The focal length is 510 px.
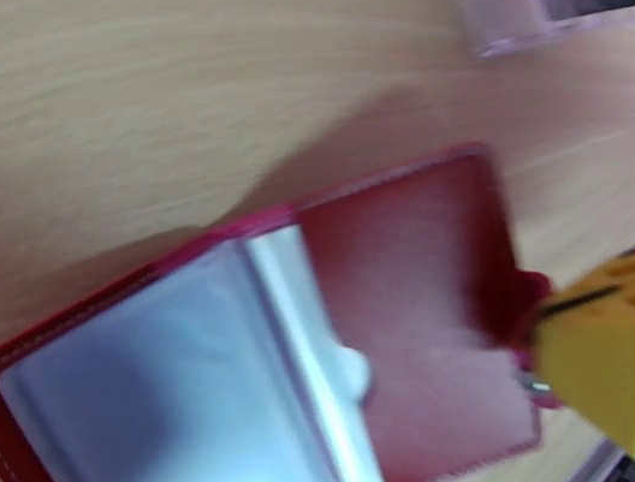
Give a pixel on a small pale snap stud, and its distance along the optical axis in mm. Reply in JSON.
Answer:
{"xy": [349, 368], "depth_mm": 140}

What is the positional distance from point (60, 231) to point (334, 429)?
9.3 centimetres

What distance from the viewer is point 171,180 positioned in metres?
0.126

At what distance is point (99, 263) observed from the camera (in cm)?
11.5

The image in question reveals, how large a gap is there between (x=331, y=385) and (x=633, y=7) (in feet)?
0.741

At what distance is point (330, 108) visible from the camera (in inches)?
6.09

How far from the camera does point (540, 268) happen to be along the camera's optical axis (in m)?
0.227

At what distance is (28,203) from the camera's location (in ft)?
0.344

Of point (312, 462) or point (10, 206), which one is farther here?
point (312, 462)

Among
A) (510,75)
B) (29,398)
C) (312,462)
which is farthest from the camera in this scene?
(510,75)

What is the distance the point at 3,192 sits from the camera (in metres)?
0.101

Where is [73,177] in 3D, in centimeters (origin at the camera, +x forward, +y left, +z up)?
(11.1, 5.8, 1.6)

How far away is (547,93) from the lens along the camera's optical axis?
236mm

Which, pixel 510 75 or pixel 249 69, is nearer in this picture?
pixel 249 69

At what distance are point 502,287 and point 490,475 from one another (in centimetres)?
12.5

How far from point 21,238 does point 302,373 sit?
8.2 cm

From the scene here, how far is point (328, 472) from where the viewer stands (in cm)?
13.9

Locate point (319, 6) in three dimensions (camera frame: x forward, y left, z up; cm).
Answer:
(15.3, -0.2, 7.7)
